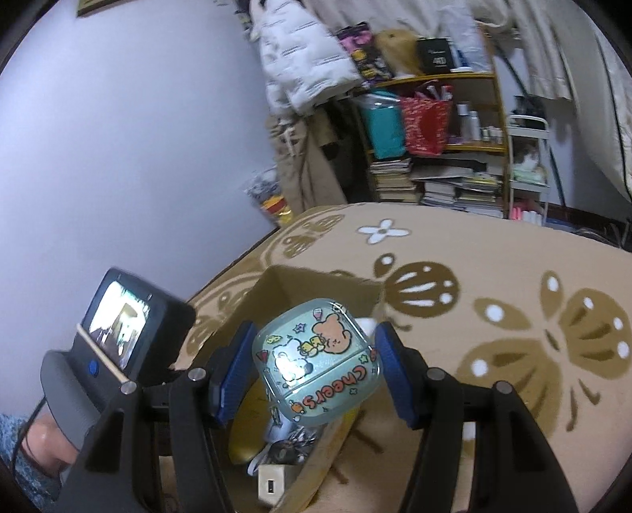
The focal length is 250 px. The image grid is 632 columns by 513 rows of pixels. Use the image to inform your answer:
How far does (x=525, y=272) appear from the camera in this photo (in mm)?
286

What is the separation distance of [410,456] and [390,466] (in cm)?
2.3

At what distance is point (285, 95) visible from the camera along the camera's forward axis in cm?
90.4

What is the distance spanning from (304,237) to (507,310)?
0.473m

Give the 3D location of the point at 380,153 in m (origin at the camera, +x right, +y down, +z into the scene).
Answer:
(0.304, -0.492, 1.074)

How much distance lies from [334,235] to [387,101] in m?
0.765

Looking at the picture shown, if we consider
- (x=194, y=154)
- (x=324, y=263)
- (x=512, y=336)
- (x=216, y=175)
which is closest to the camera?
(x=512, y=336)

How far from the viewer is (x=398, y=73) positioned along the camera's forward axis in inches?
34.13

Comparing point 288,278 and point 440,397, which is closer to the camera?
point 440,397

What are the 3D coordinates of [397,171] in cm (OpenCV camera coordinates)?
(39.3, -41.2, 110.1)

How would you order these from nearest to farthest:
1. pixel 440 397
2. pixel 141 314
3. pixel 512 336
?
pixel 440 397 → pixel 141 314 → pixel 512 336

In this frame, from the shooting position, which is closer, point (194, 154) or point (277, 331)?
point (277, 331)

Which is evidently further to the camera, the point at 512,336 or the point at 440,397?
the point at 512,336

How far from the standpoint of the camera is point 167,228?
1.074 metres

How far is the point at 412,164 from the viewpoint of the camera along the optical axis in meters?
1.101

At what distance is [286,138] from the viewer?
1109mm

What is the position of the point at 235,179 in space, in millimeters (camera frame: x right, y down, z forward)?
(-448, -433, 1289)

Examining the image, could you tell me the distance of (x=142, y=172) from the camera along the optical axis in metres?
0.922

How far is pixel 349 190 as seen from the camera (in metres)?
1.333

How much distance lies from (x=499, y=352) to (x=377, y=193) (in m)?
1.112

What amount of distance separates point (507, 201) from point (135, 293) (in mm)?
1242

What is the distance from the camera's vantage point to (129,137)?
0.821 meters

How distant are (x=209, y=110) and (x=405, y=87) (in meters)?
0.996
